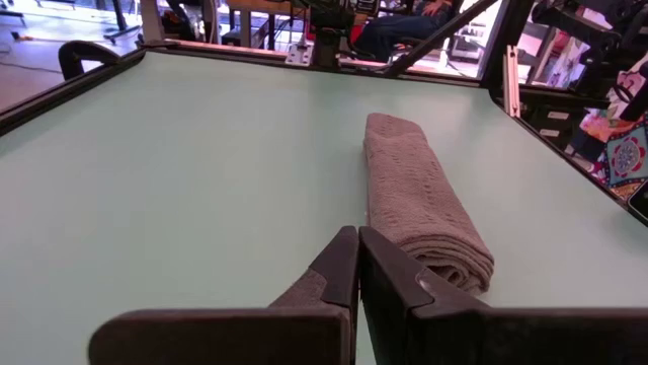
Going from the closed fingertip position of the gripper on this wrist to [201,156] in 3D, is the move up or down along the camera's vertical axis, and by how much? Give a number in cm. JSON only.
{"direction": "up", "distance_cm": 5.5}

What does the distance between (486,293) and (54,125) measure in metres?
0.54

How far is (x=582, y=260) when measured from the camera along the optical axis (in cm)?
32.1

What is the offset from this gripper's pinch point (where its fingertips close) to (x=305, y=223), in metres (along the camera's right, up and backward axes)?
(-0.031, -0.018, -0.210)

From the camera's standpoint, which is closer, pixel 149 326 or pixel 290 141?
pixel 149 326

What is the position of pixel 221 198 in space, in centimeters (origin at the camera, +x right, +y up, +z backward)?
(-10.9, -1.3, -33.8)

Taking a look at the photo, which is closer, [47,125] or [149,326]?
[149,326]

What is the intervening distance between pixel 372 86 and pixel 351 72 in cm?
7.5

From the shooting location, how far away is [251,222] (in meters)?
0.31

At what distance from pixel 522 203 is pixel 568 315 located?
415 mm

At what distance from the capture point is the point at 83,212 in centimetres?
29.6

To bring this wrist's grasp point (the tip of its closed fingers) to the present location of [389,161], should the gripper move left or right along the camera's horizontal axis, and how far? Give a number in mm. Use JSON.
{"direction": "right", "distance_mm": 54}

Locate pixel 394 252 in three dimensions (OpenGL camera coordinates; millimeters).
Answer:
(17, -17, -84)

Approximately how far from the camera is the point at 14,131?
397 millimetres

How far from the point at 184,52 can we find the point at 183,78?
199mm

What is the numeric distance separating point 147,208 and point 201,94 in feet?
1.06

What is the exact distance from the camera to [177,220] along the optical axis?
302 mm

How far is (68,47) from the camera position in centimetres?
65.3

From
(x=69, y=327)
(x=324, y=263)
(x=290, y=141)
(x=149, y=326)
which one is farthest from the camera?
(x=290, y=141)

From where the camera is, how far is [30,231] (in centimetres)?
26.9

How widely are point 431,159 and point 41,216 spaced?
1.240 feet

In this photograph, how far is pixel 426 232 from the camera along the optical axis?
0.24 metres

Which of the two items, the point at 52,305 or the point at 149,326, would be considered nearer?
the point at 149,326

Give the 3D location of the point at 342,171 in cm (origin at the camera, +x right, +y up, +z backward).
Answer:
(2.0, 1.7, -40.9)

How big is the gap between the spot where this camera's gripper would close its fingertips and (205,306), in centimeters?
16.9

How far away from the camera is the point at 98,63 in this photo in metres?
0.67

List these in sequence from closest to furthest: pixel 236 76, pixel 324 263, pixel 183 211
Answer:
pixel 324 263
pixel 183 211
pixel 236 76
